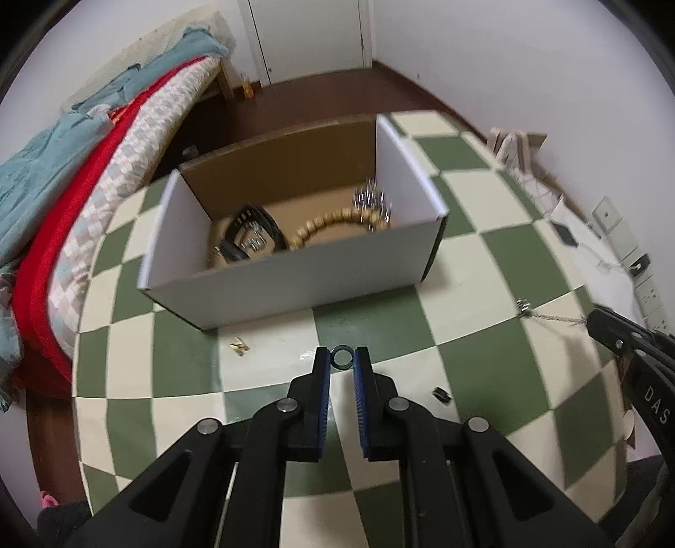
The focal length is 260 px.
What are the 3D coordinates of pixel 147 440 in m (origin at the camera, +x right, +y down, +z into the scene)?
(-0.163, 0.130, 0.143)

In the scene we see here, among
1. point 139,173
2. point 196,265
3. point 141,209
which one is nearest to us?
point 196,265

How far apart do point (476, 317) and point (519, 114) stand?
3.203 feet

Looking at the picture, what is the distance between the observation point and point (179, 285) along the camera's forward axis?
0.415 ft

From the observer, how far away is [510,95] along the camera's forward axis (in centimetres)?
61.0

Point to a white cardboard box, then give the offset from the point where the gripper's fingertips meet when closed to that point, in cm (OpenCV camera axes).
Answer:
(295, 274), offset (-2.5, -4.1, 1.3)

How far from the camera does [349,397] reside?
0.156 m

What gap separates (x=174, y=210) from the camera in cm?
16.6

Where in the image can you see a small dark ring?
[342, 356]

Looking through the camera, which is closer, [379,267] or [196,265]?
[379,267]

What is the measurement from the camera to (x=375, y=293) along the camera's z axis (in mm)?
187

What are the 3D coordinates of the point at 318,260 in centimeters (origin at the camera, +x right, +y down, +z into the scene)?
(-1.2, -1.4, 13.7)

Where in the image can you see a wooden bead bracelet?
(331, 219)

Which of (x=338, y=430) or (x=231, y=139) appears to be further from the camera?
(x=231, y=139)

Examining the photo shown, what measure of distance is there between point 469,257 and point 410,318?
7.6 cm

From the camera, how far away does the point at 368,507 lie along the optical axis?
0.119 m

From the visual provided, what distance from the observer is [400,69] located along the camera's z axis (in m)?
1.297

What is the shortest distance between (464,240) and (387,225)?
69 millimetres

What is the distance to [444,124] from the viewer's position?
11.57 inches

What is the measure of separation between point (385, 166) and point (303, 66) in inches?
86.14
